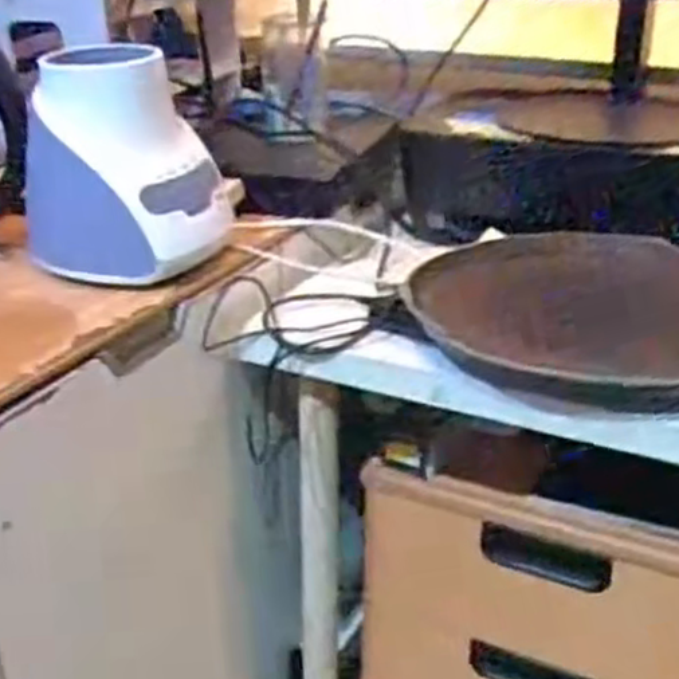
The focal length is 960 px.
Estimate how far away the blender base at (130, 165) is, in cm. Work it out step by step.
Endpoints: (130, 42), (130, 287)
Physical size ≈ 22.3 cm
Size in the image = 287 - 42 = 245 px
Depth = focal length × physical size / size in the image = 960 × 22.3 / 245 = 87.4 cm
